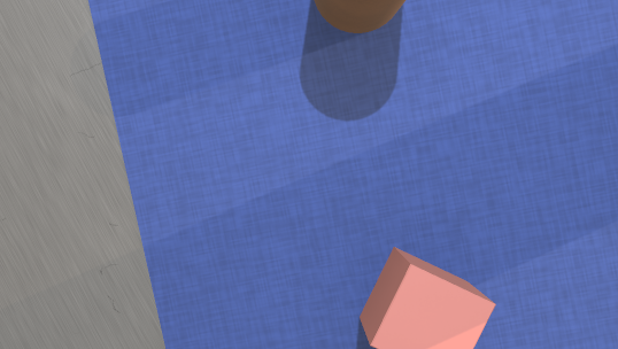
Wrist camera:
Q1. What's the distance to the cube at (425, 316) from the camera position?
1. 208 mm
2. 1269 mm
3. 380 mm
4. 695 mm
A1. 1. 208 mm

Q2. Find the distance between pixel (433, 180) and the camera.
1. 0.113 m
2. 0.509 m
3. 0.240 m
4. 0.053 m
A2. 3. 0.240 m

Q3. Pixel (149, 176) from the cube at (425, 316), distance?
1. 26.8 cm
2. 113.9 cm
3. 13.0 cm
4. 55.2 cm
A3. 3. 13.0 cm

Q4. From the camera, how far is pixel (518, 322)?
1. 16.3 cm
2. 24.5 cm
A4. 2. 24.5 cm

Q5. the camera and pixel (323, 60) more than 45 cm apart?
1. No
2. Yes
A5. 1. No

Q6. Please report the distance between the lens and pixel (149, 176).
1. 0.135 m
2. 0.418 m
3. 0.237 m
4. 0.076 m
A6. 3. 0.237 m

